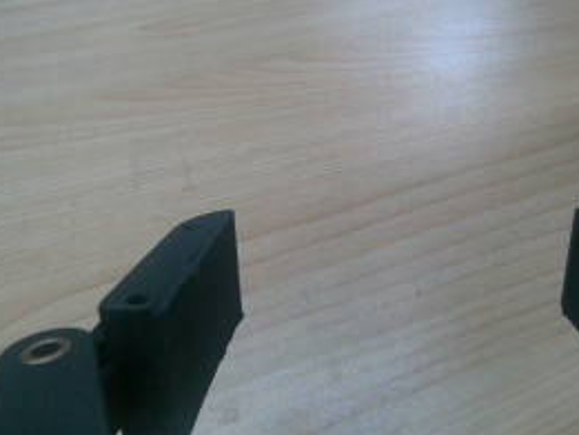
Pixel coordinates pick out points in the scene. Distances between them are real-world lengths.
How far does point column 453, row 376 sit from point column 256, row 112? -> about 5.8 inches
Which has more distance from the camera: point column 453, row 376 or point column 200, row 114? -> point column 200, row 114
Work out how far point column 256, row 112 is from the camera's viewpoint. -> about 9.1 inches
